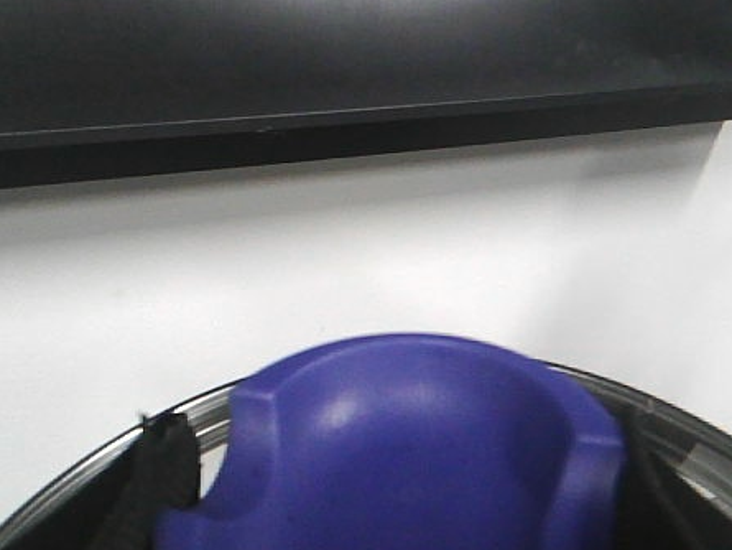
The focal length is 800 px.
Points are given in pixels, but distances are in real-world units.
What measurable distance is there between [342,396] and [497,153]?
0.369 m

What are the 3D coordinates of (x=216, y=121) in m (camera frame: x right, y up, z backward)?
(-0.062, 0.063, -0.332)

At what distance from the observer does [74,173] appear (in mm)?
322

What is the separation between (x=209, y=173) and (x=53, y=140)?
10.7 centimetres

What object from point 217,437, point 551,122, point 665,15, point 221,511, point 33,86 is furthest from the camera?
point 665,15

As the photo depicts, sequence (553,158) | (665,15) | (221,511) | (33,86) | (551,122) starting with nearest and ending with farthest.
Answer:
(221,511), (33,86), (551,122), (665,15), (553,158)

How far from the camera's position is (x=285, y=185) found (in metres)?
0.425

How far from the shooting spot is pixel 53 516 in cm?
7.7

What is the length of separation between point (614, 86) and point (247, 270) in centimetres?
21.5

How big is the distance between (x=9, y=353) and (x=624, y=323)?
370 millimetres

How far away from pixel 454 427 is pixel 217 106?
0.257 metres

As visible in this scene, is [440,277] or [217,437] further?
[440,277]

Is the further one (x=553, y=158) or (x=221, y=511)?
(x=553, y=158)

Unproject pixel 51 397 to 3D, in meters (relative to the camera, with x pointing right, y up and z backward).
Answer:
(-0.159, -0.062, -0.421)

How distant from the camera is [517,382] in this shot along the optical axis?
11.3 cm

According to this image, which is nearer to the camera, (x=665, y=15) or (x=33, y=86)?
(x=33, y=86)

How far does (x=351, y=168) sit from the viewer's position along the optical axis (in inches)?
17.14

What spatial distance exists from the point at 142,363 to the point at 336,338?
10.7 cm

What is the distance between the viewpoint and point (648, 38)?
42.4 cm

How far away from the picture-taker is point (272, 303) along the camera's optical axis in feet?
1.462

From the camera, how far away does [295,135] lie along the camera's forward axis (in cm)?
34.6

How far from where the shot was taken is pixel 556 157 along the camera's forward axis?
0.474 m

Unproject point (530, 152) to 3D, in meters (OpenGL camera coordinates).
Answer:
(0.097, 0.072, -0.468)
